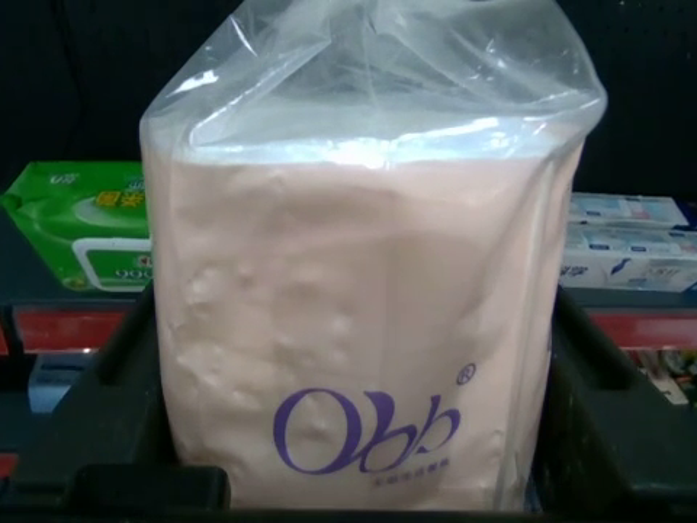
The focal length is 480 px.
range to point (588, 207) = 474 millimeters
true distance point (128, 269) to point (636, 60) = 625 millimeters
nearer to lens (point (12, 305) / point (68, 199)) = point (68, 199)
point (21, 127) depth value = 501 millimeters
distance from camera to point (128, 269) = 340 millimeters
